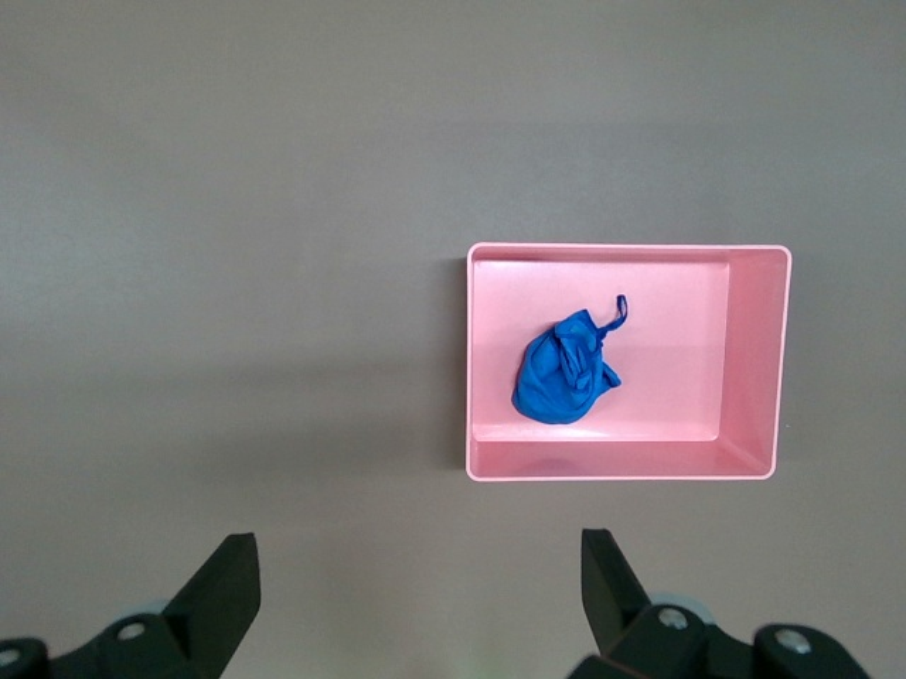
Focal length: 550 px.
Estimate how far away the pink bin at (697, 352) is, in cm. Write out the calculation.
Actual size ≈ 33.4 cm
Edges: (467, 362), (782, 362)
Size in pixels = 782 - 467 = 315 px
Depth = focal length * actual size / size in pixels = 550 * 33.4 / 315 = 58.3 cm
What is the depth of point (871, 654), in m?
0.695
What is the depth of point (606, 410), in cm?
65.5
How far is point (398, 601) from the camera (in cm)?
68.1
